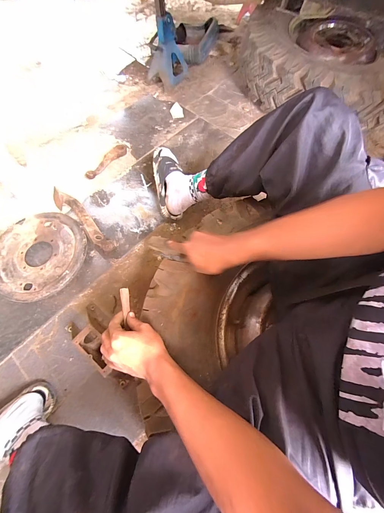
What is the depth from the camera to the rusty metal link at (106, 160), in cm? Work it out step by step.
Edges: (85, 177), (127, 145)
True size across the view ≈ 20.1 cm
Apparent size = √((127 − 85)² + (177 − 145)²) = 53 px
Focal length ≈ 230 px
Depth = focal length × true size / apparent size = 230 × 20.1 / 53 = 87.2 cm
